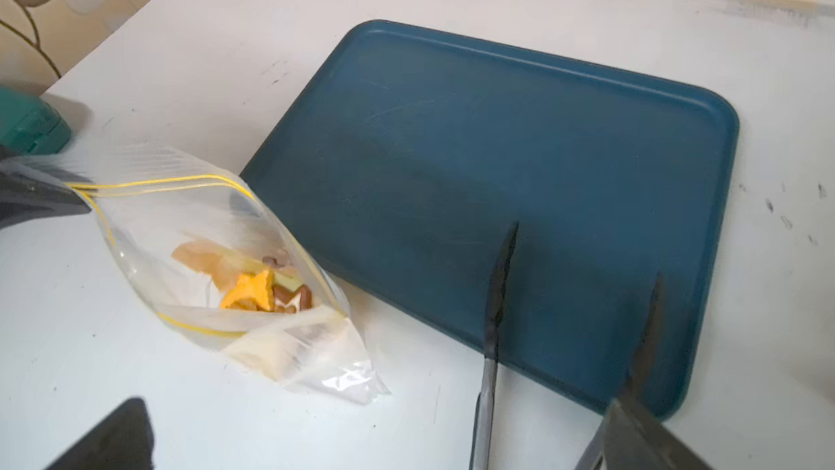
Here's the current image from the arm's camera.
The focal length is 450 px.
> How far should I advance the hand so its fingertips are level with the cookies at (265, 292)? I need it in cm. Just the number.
14.0
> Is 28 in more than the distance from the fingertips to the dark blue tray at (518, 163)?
Yes.
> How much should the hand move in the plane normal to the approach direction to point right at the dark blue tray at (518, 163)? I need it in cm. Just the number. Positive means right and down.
12.6, 8.3
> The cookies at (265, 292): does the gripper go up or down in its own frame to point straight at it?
down
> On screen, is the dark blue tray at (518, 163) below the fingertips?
No.
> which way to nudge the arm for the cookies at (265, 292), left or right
left
